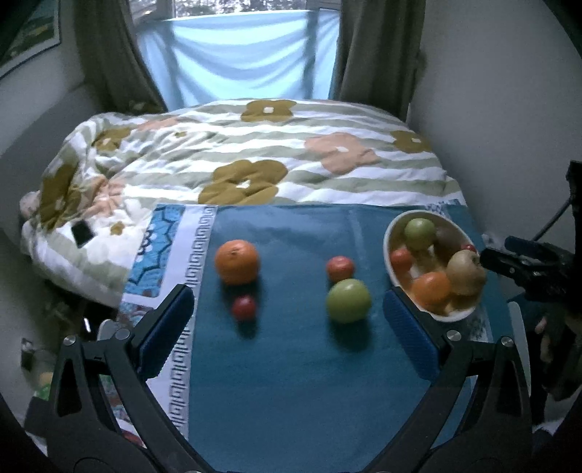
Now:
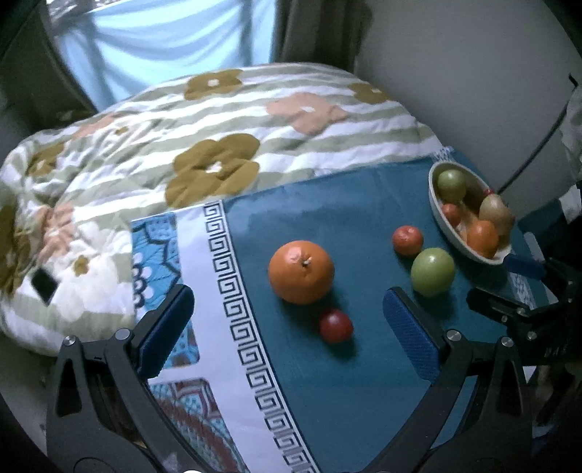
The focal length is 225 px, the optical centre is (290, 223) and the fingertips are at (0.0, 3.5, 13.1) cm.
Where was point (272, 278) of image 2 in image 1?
[216, 259]
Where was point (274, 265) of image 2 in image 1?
[219, 250]
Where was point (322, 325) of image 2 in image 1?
[235, 303]
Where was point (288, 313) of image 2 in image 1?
[223, 289]
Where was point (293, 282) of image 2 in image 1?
[222, 263]
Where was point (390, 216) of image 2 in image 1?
[340, 247]
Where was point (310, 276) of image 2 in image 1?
[234, 262]
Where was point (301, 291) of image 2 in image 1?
[226, 272]
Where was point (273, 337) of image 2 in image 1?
[205, 301]
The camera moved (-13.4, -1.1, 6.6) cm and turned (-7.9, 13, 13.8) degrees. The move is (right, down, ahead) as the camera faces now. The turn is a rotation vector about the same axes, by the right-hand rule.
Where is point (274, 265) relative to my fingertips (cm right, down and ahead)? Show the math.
In image 1: (219, 250)
Lens distortion: small
With the camera's turn undone = (219, 250) rotated by (7.9, -13, -13.8) degrees = (165, 244)
Parallax in x = 165 - 274 = -109 px
Pixels from centre = 165 - 290 = -125 px
Depth = (focal length * move right - pixels from centre * move ahead) / parallax = (225 * (-13.4) - (-125) * 6.6) / (-109) = (-3015 - (-825)) / (-109) = -2190 / (-109) = 20.1 cm
Right of the camera = (x - centre x) * depth / focal length = (274 - 290) * 20.1 / 225 = -1.4 cm
Down from the camera = (y - centre y) * depth / focal length = (265 - 223) * 20.1 / 225 = 3.8 cm
From the fingertips = (right, down, depth) - fingertips = (-1.4, 3.8, 20.1) - (0.0, 3.5, 13.1) = (-1.4, 0.3, 7.0) cm
Between the fingers? no
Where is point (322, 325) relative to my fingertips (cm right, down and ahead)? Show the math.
In image 1: (235, 303)
Lens distortion: small
With the camera's turn undone = (235, 303) rotated by (7.9, -13, -13.8) degrees = (199, 291)
Parallax in x = 199 - 322 = -123 px
Pixels from centre = 199 - 290 = -91 px
Depth = (focal length * move right - pixels from centre * move ahead) / parallax = (225 * (-13.4) - (-91) * 6.6) / (-123) = (-3015 - (-600.6)) / (-123) = -2414.4 / (-123) = 19.6 cm
Right of the camera ~ 3.1 cm
Down from the camera ~ 9.8 cm
From the fingertips = (right, down, depth) - fingertips = (3.1, 9.8, 19.6) - (0.0, 3.5, 13.1) = (3.1, 6.3, 6.5) cm
Between the fingers? no
